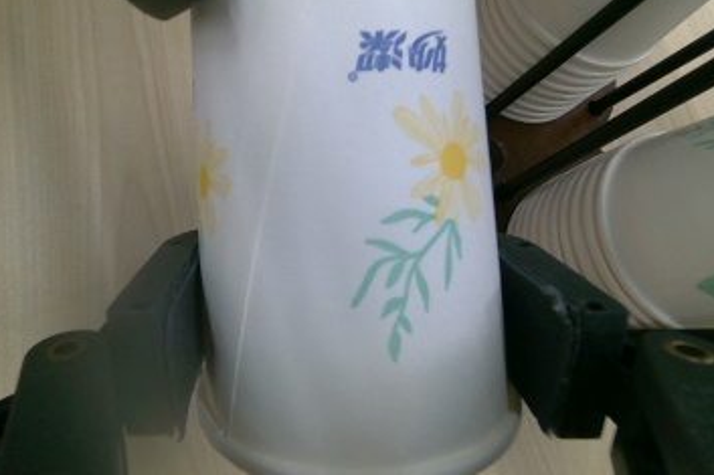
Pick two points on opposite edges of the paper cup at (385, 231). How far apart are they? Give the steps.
Physical size ≈ 4.4 cm
Opposite edges: (199, 235), (494, 229)
Size in the image = √((494 − 199)² + (235 − 229)²) = 295 px
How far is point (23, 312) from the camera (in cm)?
16.1
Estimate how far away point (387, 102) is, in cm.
5.4
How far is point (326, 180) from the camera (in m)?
0.05
